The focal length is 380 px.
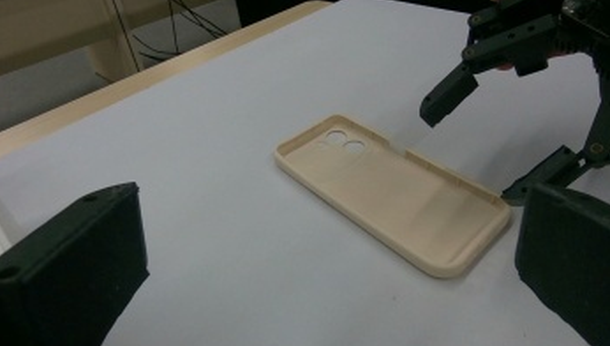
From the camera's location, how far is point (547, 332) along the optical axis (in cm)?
19.7

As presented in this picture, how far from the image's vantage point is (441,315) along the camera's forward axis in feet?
0.68

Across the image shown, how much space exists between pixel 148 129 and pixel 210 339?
23.3 cm

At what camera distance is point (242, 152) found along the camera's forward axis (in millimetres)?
331

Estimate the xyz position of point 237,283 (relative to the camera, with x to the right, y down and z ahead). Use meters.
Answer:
(-0.041, 0.066, 0.230)

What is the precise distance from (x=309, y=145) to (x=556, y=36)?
19.0 cm

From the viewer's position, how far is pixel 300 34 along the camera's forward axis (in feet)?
1.76

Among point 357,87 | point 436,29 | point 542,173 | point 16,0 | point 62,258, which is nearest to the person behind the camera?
point 62,258

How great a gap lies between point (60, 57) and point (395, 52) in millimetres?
2456

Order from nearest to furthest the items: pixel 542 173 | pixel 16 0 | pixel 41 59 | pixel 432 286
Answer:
pixel 542 173
pixel 432 286
pixel 16 0
pixel 41 59

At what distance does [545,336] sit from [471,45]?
167 mm

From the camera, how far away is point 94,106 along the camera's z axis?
0.46 metres

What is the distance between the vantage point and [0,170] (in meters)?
0.33

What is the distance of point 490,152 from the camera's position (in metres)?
0.31

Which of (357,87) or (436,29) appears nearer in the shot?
(357,87)

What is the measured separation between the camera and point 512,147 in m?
0.31

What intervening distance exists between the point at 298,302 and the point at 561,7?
0.21 m

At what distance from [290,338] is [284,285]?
0.03m

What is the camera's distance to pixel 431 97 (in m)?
0.24

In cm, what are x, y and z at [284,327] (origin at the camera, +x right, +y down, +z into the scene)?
(-1.1, 8.3, 20.7)

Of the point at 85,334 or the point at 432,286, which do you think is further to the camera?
the point at 432,286

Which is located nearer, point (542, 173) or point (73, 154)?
point (542, 173)

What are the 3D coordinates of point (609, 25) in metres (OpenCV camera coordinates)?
(0.148, -0.072, 0.187)
